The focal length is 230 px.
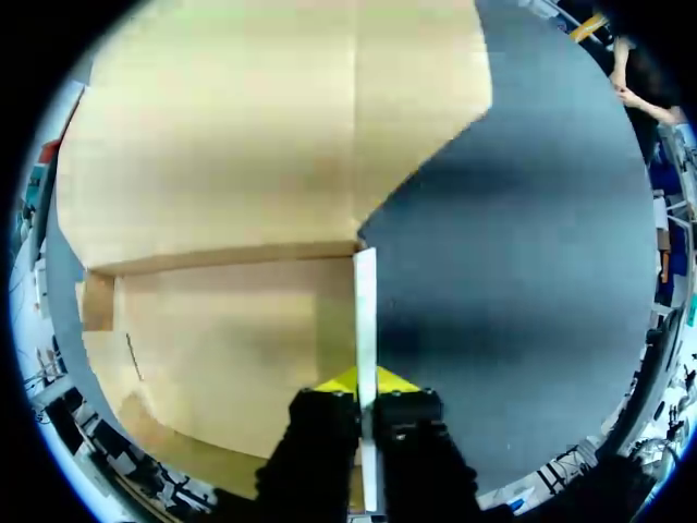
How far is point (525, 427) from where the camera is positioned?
0.13 meters

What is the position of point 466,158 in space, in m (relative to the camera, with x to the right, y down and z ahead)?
(0.055, -0.065, 0.101)

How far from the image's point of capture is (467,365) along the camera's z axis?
0.11 meters

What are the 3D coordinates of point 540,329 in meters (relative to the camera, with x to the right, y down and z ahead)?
(0.116, 0.033, 0.114)

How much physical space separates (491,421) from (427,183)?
16.2 centimetres

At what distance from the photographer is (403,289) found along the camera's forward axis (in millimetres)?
108

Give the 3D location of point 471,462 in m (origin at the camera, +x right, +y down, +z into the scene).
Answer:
(0.089, 0.152, 0.128)

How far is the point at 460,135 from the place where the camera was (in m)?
0.10

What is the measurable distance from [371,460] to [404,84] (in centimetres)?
19.6

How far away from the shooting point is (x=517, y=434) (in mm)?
127

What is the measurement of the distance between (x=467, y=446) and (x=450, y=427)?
1.37 inches

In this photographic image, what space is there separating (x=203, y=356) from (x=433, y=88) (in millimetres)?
217

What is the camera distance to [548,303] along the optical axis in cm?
11.3

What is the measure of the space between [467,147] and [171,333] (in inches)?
8.48

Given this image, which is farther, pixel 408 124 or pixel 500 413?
pixel 500 413

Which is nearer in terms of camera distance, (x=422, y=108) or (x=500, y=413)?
(x=422, y=108)

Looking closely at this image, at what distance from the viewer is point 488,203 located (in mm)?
104

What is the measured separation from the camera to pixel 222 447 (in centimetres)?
11.8

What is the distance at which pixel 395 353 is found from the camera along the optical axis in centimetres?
11.1

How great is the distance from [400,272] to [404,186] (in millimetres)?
42
